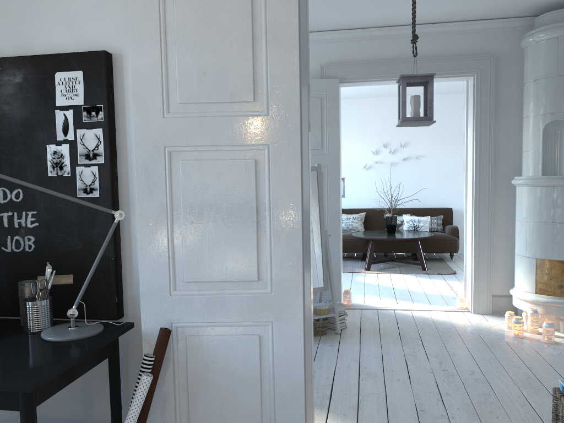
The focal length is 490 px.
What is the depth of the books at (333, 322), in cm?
447.1
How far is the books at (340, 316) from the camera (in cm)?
446.4
